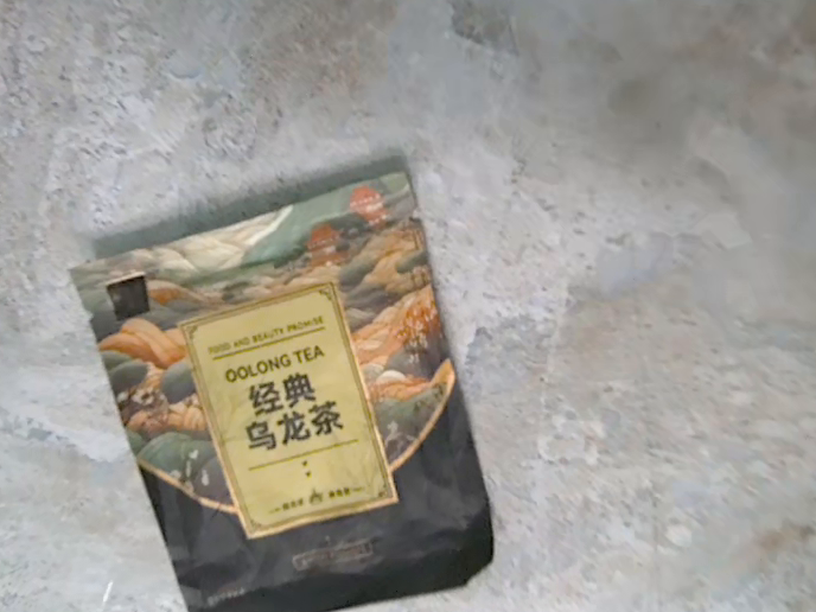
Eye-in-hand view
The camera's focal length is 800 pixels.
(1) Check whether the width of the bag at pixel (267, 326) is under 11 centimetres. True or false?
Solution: true
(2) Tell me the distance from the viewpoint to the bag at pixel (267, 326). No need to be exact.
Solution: 18 centimetres
